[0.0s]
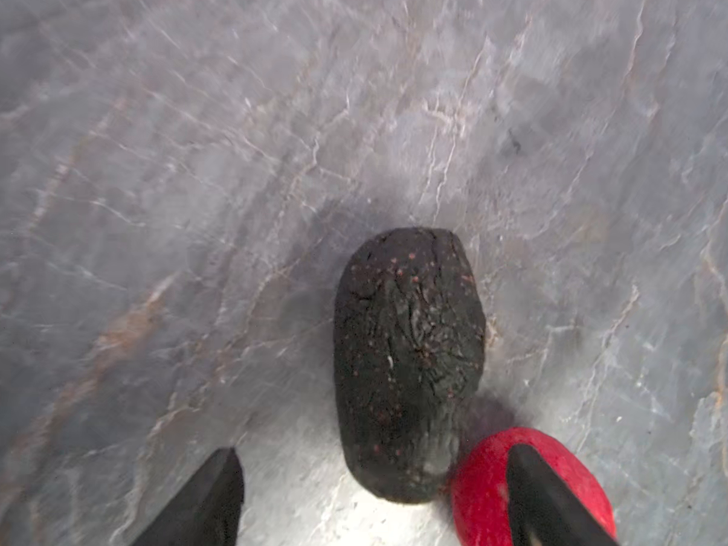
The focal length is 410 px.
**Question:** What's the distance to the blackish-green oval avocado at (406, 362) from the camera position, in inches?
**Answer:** 4.9

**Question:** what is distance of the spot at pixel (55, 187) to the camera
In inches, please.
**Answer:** 5.8

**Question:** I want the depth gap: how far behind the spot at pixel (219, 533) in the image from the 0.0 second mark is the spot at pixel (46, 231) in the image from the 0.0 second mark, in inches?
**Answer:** 2.3

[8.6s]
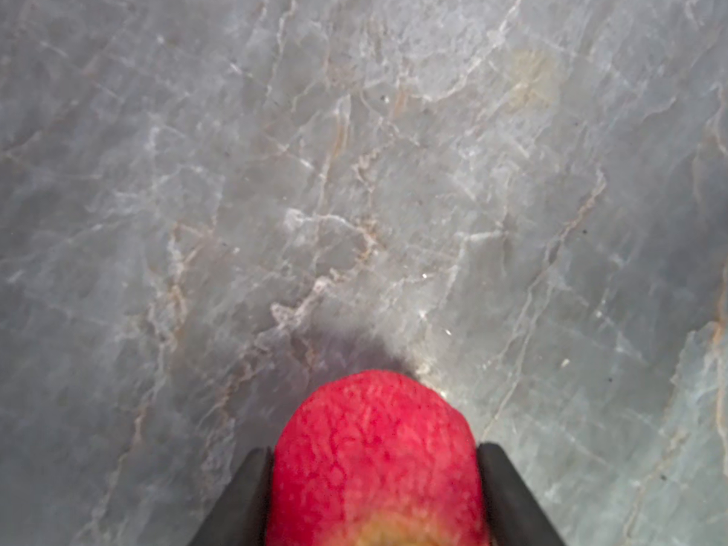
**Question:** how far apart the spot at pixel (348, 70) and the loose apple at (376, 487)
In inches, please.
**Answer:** 3.9

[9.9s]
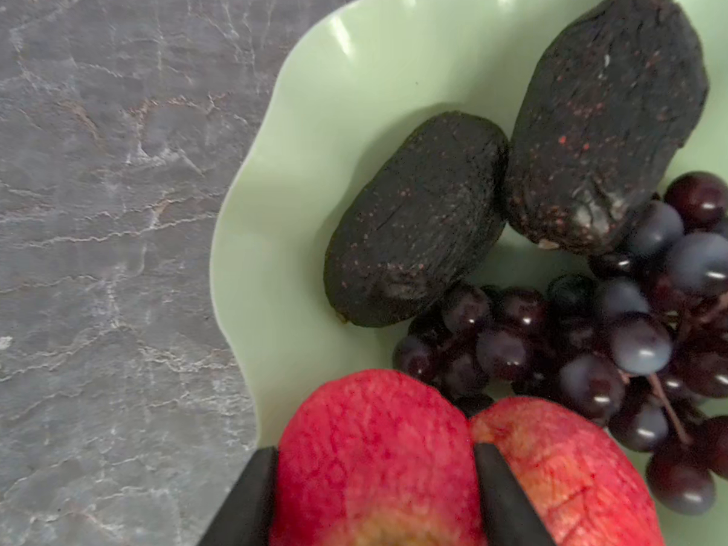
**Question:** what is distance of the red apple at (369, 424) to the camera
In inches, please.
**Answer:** 3.3

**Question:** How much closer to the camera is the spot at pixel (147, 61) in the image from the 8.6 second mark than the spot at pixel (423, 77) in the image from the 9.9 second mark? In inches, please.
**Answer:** 2.0

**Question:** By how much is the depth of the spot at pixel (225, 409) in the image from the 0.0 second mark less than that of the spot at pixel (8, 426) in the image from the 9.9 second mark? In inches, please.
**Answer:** 1.0

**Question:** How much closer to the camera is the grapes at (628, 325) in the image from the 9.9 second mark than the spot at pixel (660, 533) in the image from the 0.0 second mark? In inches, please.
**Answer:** 2.7

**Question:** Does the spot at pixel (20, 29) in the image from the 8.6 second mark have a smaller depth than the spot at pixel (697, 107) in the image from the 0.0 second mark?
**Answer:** Yes.

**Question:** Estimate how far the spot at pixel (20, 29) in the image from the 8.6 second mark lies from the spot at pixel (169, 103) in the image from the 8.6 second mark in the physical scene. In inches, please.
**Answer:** 1.5

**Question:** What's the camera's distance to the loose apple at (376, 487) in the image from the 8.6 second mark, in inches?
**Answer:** 3.0

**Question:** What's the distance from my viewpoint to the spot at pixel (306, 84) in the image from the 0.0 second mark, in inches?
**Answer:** 6.7

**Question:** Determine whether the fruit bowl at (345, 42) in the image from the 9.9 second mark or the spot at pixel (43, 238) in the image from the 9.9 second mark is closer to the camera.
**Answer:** fruit bowl at (345, 42) in the image from the 9.9 second mark

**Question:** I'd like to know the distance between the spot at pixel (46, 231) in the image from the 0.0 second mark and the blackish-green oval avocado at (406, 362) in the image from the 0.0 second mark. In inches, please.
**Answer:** 5.3

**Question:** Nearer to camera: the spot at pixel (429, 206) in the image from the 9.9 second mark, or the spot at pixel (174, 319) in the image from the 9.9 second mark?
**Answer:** spot at pixel (429, 206) in the image from the 9.9 second mark

